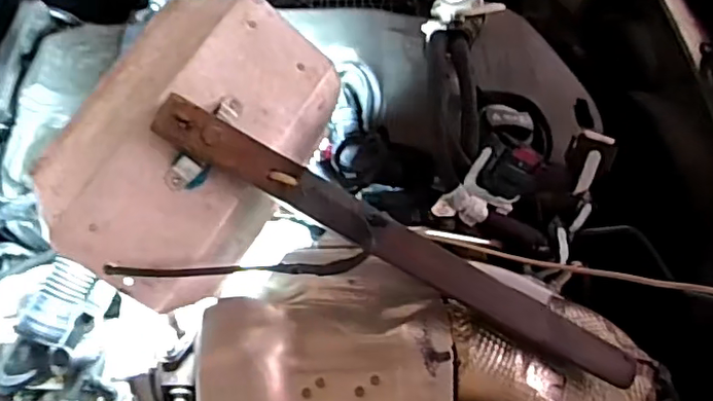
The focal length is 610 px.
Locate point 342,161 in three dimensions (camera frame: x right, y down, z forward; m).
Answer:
(-0.013, -0.035, 0.544)

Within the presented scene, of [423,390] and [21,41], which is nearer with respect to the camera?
[423,390]

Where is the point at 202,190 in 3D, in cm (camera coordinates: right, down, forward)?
(-11.2, -0.7, 43.6)

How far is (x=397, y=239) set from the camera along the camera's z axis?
1.489 ft

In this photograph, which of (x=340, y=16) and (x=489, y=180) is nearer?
(x=489, y=180)

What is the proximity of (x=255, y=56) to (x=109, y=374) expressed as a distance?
0.886 feet

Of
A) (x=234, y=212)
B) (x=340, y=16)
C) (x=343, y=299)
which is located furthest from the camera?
(x=340, y=16)

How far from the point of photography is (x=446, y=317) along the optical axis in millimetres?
495

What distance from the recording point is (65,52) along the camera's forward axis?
24.16 inches

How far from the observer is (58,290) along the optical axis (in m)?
0.447

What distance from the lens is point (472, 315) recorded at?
501 millimetres

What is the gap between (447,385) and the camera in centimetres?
47.6

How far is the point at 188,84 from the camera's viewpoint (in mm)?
442

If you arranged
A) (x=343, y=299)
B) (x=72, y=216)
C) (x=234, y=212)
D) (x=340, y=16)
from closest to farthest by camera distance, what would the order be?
1. (x=72, y=216)
2. (x=234, y=212)
3. (x=343, y=299)
4. (x=340, y=16)

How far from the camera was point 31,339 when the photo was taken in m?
0.430

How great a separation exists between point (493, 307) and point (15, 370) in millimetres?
359

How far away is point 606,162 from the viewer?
0.524 metres

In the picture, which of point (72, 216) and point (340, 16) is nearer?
point (72, 216)

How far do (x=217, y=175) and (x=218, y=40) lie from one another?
0.103 m

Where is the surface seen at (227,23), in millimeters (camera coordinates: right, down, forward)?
(-97, -134, 456)

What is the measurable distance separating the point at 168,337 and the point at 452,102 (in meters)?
0.310

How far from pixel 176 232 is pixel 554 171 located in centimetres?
34.5

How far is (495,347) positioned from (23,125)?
18.84 inches
